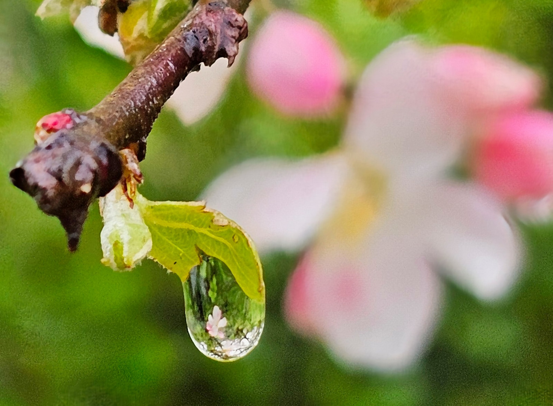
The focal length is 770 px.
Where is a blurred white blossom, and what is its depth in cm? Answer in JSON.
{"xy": [389, 205], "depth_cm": 7.3}
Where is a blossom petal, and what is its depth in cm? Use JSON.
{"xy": [366, 299], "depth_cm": 7.5}
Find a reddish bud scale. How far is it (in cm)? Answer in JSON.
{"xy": [52, 125], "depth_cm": 4.2}
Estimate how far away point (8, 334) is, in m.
0.08
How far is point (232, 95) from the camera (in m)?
0.07
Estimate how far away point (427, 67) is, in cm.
6.8
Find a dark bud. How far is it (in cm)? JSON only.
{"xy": [69, 178], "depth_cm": 3.8}
